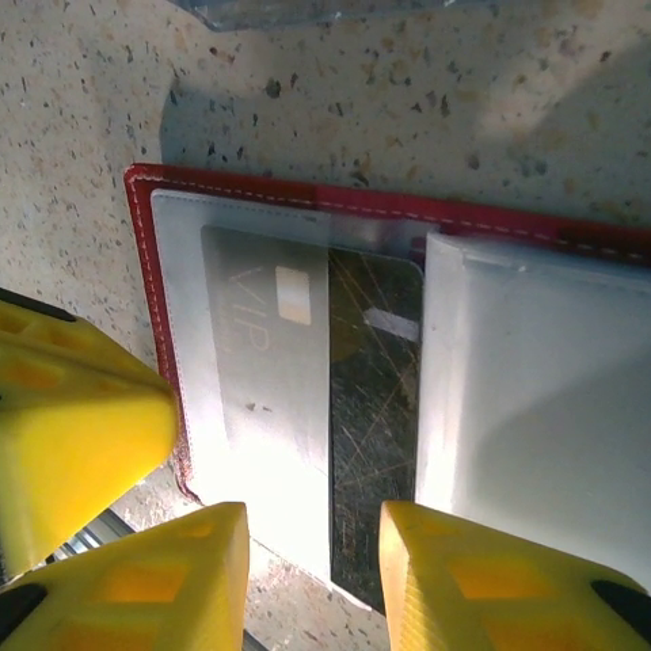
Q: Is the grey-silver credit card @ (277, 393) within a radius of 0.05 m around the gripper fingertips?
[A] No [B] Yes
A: [B] Yes
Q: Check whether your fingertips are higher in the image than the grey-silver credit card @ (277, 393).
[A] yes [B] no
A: [B] no
